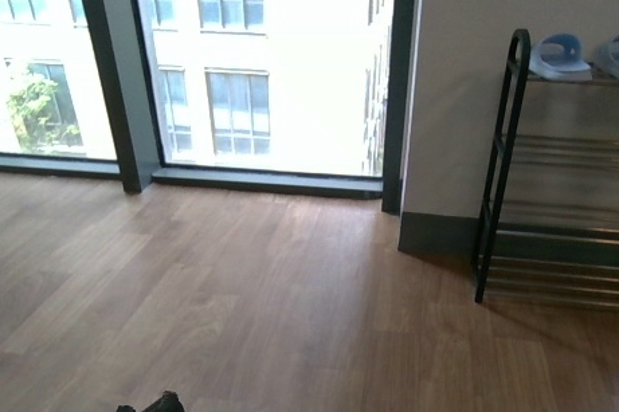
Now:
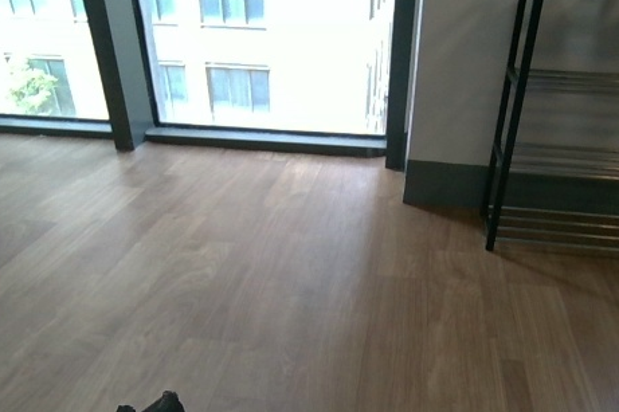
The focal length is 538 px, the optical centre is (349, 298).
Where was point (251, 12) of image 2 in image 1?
[251, 18]
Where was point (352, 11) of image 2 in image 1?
[352, 11]
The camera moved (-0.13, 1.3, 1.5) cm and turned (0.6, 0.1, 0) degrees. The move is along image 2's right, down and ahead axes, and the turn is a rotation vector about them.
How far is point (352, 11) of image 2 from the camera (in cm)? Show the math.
Match in image 1: (352, 11)
Lens distortion: small
With the camera's turn undone = (352, 11) rotated by (-0.6, -0.1, 0) degrees = (351, 18)
Disparity in y = 18 - 11 = 7 px, too small to triangulate
Depth ~ 150.9 cm
